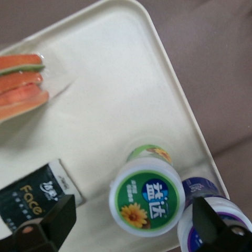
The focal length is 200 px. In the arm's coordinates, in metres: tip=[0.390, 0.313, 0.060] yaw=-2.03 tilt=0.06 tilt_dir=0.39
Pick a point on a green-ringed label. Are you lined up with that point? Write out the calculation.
Green-ringed label: pixel (147, 197)
Where the gripper would land: (136, 195)
Gap right in the picture ~ 0.009 m
Gap up in the picture ~ 0.004 m
Picture right, in the arm's axes = (cos(yaw), sin(yaw)) = (cos(-2.03), sin(-2.03)) = (-0.443, -0.896)
Picture up, in the arm's axes = (-sin(yaw), cos(yaw)) = (0.896, -0.443)
Move = gap right * picture right + gap up * picture up = 0.009 * (-0.443, -0.896) + 0.004 * (0.896, -0.443) = (0.000, -0.010) m
New position = tip + move = (0.390, 0.313) + (0.000, -0.010) = (0.390, 0.303) m
Distance to move = sqrt(0.000**2 + (-0.010)**2) = 0.010 m
Lined up (within 0.02 m)? 0.010 < 0.02, so yes
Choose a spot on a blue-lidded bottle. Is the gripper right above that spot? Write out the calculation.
Blue-lidded bottle: pixel (203, 186)
Where the gripper would land: (136, 195)
Gap right in the picture ~ 0.062 m
Gap up in the picture ~ -0.012 m, ignoring height (the point only appears above the landing spot because of the viewpoint)
Picture right, in the arm's axes = (cos(yaw), sin(yaw)) = (cos(-2.03), sin(-2.03)) = (-0.443, -0.896)
Picture up, in the arm's axes = (-sin(yaw), cos(yaw)) = (0.896, -0.443)
Move = gap right * picture right + gap up * picture up = 0.062 * (-0.443, -0.896) + (-0.012) * (0.896, -0.443) = (-0.038, -0.050) m
New position = tip + move = (0.390, 0.313) + (-0.038, -0.050) = (0.352, 0.263) m
Distance to move = sqrt((-0.038)**2 + (-0.050)**2) = 0.063 m
Lined up (within 0.02 m)? 0.063 >= 0.02, so no
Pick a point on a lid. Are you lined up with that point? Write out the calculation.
Lid: pixel (237, 212)
Where the gripper would land: (136, 195)
Gap right in the picture ~ 0.074 m
Gap up in the picture ~ -0.009 m
Picture right, in the arm's axes = (cos(yaw), sin(yaw)) = (cos(-2.03), sin(-2.03)) = (-0.443, -0.896)
Picture up, in the arm's axes = (-sin(yaw), cos(yaw)) = (0.896, -0.443)
Move = gap right * picture right + gap up * picture up = 0.074 * (-0.443, -0.896) + (-0.009) * (0.896, -0.443) = (-0.041, -0.062) m
New position = tip + move = (0.390, 0.313) + (-0.041, -0.062) = (0.349, 0.251) m
Distance to move = sqrt((-0.041)**2 + (-0.062)**2) = 0.074 m
Lined up (within 0.02 m)? 0.074 >= 0.02, so no
